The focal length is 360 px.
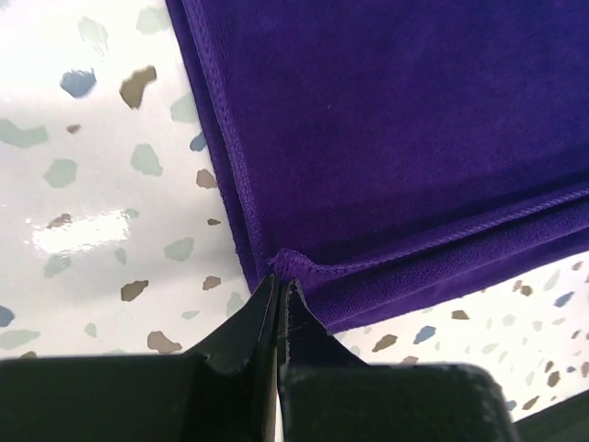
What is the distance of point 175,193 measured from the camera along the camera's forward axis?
170 millimetres

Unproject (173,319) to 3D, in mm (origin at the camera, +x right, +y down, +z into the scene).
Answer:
(-68, 51, 191)

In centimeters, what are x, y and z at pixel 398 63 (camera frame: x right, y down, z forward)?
(5.0, -8.1, 18.1)

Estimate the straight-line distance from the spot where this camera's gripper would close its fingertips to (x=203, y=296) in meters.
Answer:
0.06

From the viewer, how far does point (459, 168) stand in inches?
8.27

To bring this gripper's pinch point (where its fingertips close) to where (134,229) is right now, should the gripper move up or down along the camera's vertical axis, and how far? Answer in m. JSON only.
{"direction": "up", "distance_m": 0.022}

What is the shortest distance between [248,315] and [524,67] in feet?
0.69

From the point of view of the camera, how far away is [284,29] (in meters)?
0.16

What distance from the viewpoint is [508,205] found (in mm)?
226

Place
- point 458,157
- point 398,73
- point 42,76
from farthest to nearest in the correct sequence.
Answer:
point 458,157 → point 398,73 → point 42,76

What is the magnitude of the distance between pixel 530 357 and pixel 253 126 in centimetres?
30.4

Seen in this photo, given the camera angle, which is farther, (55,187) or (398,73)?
(398,73)

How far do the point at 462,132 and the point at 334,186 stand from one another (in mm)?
82

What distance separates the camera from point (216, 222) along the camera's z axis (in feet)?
0.59

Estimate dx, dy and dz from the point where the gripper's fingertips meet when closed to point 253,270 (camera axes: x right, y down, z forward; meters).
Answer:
(-0.017, 0.000, 0.045)

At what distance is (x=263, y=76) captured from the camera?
6.42 inches

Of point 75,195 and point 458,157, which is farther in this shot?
point 458,157

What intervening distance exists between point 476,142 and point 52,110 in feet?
0.70

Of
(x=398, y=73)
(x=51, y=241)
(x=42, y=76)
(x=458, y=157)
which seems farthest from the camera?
(x=458, y=157)

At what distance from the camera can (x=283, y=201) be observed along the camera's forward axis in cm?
18.5

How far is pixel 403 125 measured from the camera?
0.632 ft

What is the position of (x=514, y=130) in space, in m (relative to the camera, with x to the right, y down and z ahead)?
(0.129, -0.056, 0.213)

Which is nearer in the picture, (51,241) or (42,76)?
(42,76)

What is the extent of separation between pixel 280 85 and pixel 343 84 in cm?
3.2

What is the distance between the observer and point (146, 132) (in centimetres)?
15.8

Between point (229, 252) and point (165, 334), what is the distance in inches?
2.25

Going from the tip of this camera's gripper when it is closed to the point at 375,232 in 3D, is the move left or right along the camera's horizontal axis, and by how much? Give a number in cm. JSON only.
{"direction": "right", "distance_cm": 5.1}
